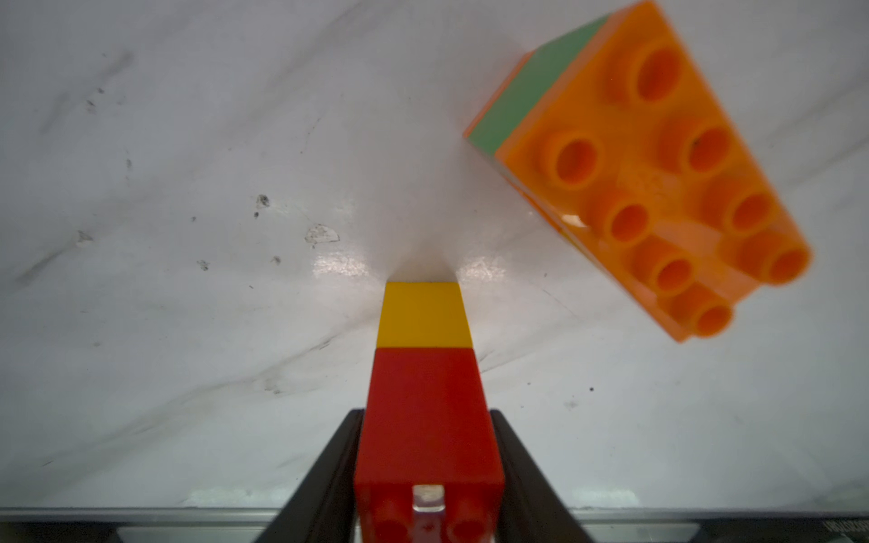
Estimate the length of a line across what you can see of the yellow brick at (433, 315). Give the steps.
True size ~ 3.0 cm
Opposite edges: (381, 315), (465, 315)
Size in the image = 465 - 381 = 84 px
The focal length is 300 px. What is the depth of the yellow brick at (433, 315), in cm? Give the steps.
Depth = focal length * true size / size in the image = 300 * 3.0 / 84 = 10.7 cm
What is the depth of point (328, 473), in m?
0.07
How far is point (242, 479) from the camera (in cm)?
18.1
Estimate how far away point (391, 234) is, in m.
0.12
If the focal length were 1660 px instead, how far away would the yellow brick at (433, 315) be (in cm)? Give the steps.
Depth = focal length * true size / size in the image = 1660 * 3.0 / 84 = 59.3 cm
